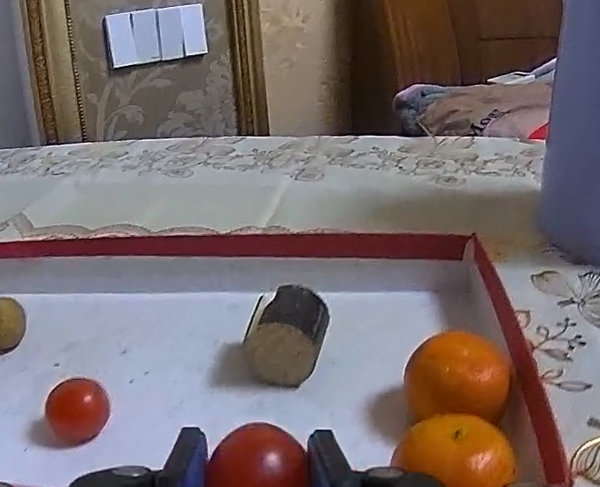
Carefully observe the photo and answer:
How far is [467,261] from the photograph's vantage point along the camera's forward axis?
1.141ft

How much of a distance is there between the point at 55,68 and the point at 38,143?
0.129 m

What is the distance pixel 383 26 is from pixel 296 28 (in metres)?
0.170

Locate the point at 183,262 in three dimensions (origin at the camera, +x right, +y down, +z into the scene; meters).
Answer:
(-0.066, 0.010, 0.362)

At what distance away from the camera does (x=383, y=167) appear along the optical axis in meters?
0.579

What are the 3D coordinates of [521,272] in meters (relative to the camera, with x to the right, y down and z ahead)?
(0.136, 0.016, 0.379)

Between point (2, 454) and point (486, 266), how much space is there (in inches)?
9.75

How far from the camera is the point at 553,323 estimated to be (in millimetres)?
324

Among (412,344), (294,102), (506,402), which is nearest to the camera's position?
(506,402)

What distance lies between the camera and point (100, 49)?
3.226ft

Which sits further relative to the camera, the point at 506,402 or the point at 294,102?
the point at 294,102

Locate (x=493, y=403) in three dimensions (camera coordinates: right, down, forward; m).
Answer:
(0.076, 0.061, 0.237)

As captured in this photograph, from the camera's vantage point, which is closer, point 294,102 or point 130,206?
point 130,206

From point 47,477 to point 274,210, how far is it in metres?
0.295

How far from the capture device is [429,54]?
1.257 m

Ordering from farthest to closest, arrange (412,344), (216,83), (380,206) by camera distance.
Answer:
(216,83) → (380,206) → (412,344)

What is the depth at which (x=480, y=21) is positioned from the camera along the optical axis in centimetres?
134.7

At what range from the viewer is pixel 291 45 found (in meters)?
1.221

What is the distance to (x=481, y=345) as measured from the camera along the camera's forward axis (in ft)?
0.824

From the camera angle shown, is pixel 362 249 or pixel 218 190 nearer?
pixel 362 249

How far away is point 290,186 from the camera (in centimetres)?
53.7

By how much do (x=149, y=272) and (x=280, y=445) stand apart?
0.248 meters

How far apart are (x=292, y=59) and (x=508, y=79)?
475mm
